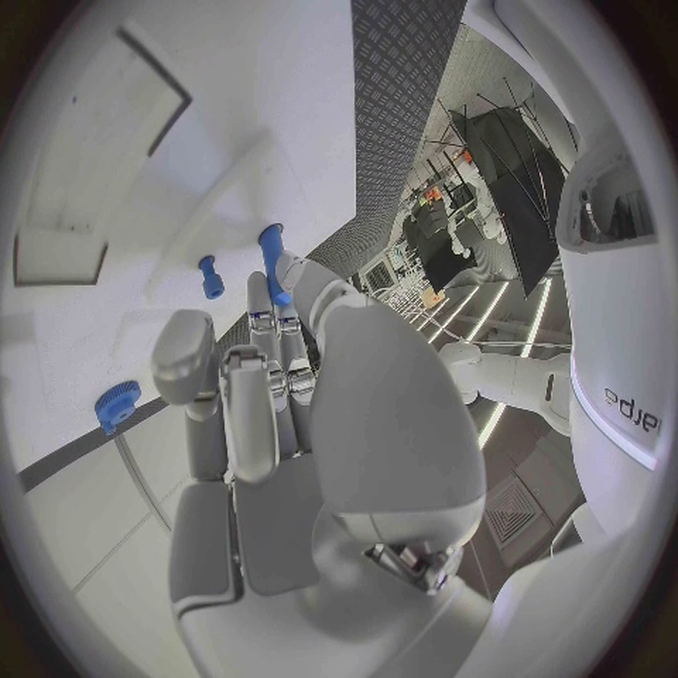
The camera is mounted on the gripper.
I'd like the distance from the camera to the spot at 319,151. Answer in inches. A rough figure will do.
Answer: 4
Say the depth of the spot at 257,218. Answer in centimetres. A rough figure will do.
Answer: 11
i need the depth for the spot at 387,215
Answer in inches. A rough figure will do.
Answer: 11
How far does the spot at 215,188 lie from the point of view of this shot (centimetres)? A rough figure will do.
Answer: 7
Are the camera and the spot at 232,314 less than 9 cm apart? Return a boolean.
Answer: False
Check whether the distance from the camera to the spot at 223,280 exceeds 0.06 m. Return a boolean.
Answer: True
